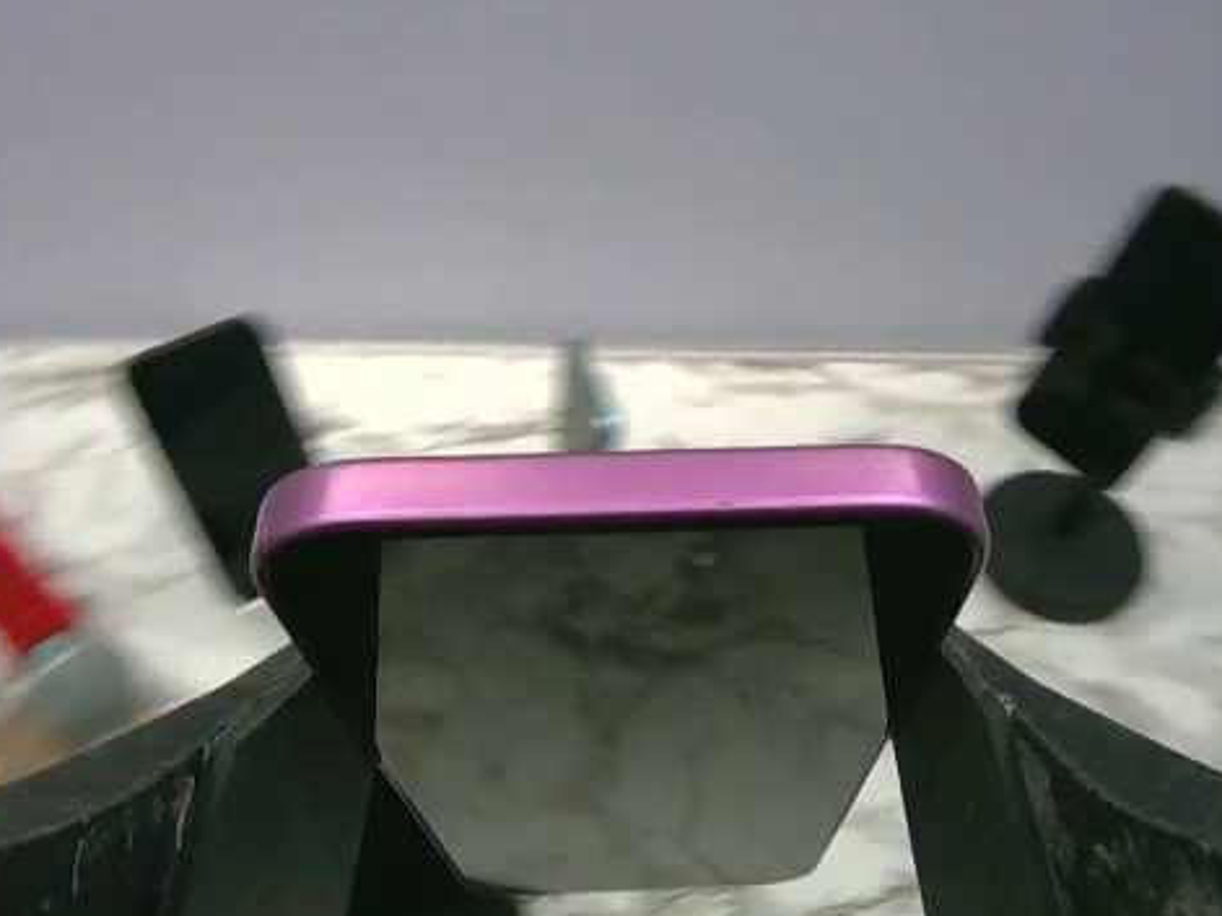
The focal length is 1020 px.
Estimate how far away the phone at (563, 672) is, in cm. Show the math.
Actual span ≈ 6.8 cm
Edges: (324, 680), (930, 661)
Span in the image = √((930 − 324)² + (680 − 661)²) = 606 px
Depth = focal length × actual span / span in the image = 1020 × 6.8 / 606 = 11.4 cm
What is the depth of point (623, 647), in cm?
10.7
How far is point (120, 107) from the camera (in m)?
0.605
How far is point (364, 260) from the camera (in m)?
0.693
